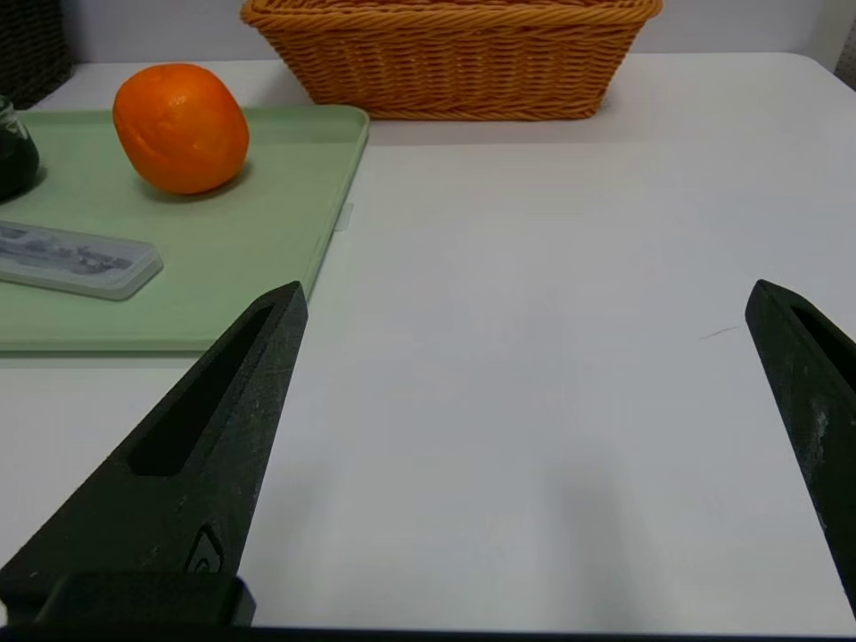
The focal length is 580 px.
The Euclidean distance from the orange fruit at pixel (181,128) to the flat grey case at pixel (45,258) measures 0.10 m.
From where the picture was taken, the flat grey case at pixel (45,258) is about 0.30 m away.
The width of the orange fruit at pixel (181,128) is 0.07 m.
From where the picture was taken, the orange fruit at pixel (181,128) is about 0.33 m away.
